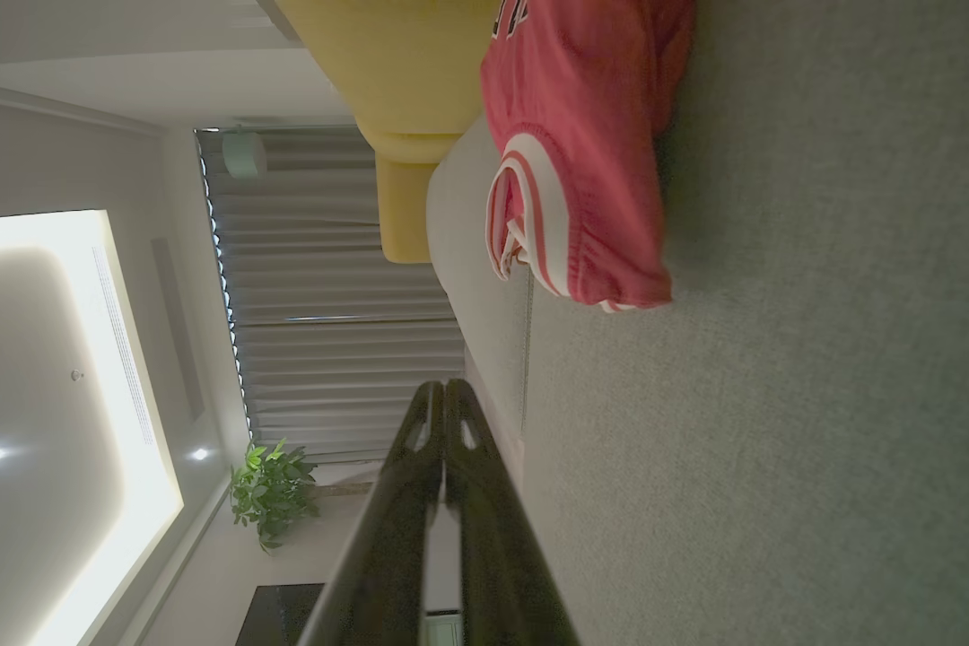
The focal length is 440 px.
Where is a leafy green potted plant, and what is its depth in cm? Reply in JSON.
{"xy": [272, 489], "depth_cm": 341.3}
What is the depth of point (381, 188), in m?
2.759
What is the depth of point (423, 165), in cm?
263.2
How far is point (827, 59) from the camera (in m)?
0.115
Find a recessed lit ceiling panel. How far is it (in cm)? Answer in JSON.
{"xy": [1, 405], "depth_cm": 201.9}
